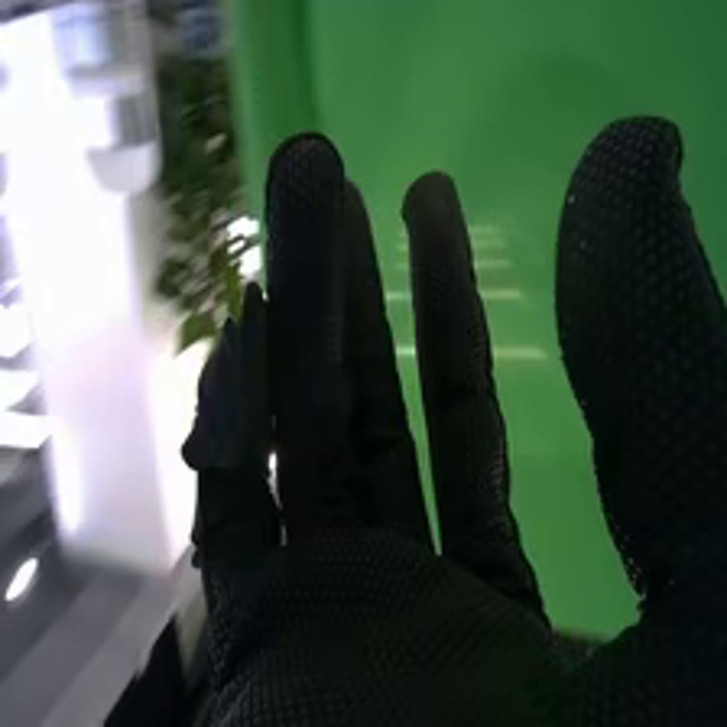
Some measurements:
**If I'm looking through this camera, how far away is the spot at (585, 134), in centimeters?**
98 centimeters

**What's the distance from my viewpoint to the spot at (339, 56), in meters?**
1.15 meters

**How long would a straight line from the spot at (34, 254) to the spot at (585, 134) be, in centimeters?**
369 centimeters

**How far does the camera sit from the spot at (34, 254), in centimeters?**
284 centimeters

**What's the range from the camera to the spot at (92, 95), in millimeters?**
2544 millimeters

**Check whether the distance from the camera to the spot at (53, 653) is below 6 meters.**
Yes

